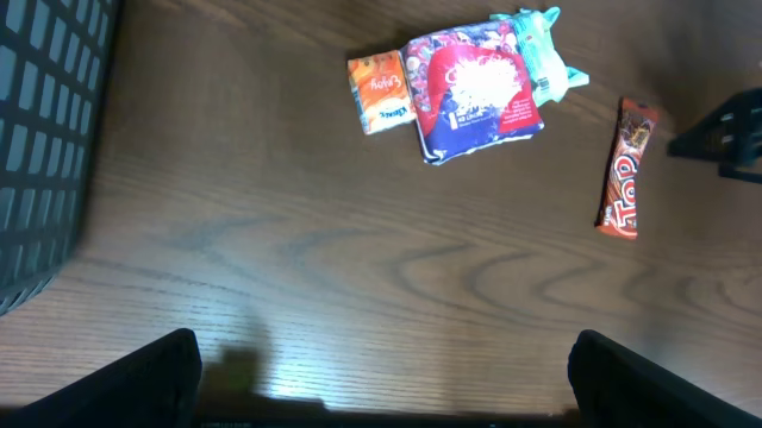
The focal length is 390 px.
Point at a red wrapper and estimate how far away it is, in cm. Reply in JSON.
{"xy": [617, 218], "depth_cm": 49.0}
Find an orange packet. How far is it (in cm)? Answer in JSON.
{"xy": [376, 71], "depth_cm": 38.5}
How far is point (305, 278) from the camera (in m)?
0.403
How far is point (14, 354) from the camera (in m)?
0.338
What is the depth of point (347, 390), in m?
0.416
